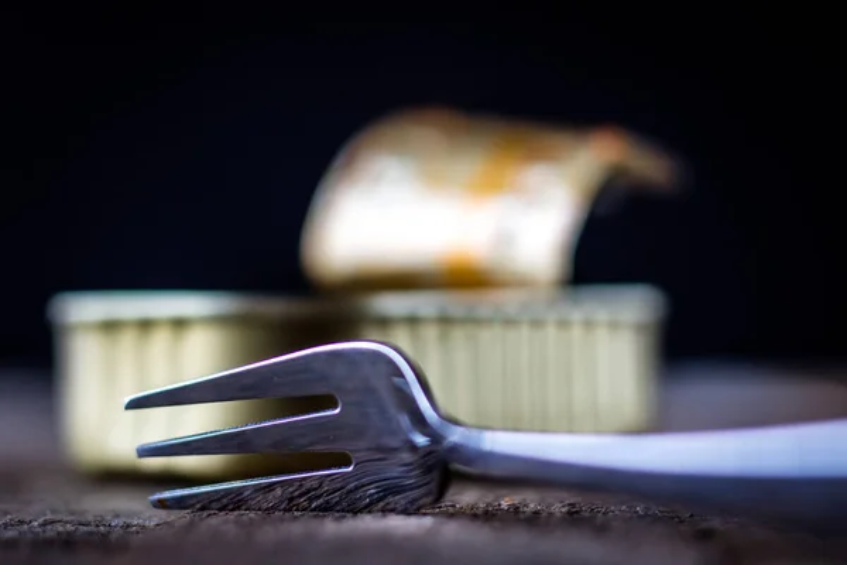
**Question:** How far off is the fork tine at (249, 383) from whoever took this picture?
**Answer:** It's roughly 20.8 cm from the lens.

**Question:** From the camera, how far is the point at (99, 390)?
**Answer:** I'd estimate 26.1 cm.

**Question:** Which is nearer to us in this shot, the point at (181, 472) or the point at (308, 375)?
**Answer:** That would be the point at (308, 375).

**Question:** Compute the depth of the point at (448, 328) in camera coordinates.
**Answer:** 27.0 cm or so.

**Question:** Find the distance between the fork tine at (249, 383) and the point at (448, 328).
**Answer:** Close to 6.8 cm.

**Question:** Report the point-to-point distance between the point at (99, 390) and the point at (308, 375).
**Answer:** Roughly 6.8 cm.

